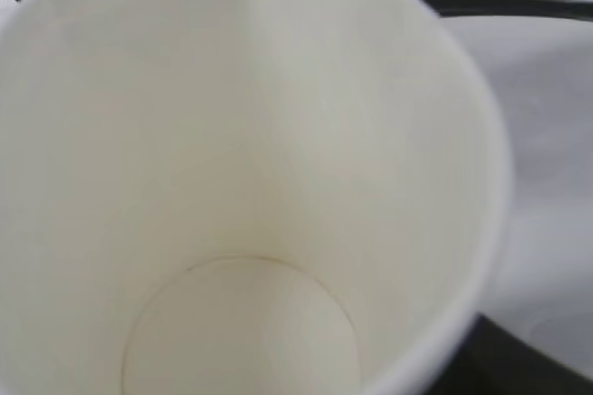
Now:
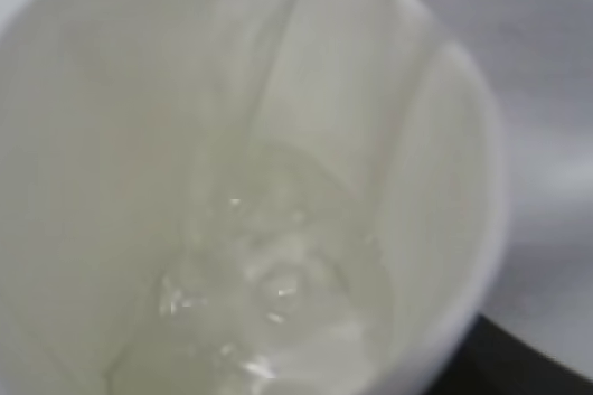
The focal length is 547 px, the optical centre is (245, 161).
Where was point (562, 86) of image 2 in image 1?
[581, 148]
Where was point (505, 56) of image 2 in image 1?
[519, 128]
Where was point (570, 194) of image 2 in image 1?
out of view
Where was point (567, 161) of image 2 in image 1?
out of view
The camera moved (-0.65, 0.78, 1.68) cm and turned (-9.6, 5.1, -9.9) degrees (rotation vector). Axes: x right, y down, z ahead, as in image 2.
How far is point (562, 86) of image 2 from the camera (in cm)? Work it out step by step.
In image 1: (581, 148)
Lens distortion: small
Without the rotation = (581, 148) rotated by (9.6, -5.1, 9.9) degrees = (525, 111)
Disparity in x = 525 - 562 = -37 px
Pixels from centre = 525 - 245 = 280 px
Depth = (focal length · move right - pixels from centre · move ahead) / disparity = (547 · (-0.65) - 280 · 1.68) / (-37) = (-355.55 - 470.4) / (-37) = -825.95 / (-37) = 22.3 cm
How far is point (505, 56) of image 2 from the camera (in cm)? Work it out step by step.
In image 1: (519, 128)
Lens distortion: small
Without the rotation = (519, 128) rotated by (9.6, -5.1, 9.9) degrees = (474, 81)
Disparity in x = 474 - 505 = -31 px
Pixels from centre = 474 - 245 = 229 px
Depth = (focal length · move right - pixels from centre · move ahead) / disparity = (547 · (-0.65) - 229 · 1.68) / (-31) = (-355.55 - 384.72) / (-31) = -740.27 / (-31) = 23.9 cm
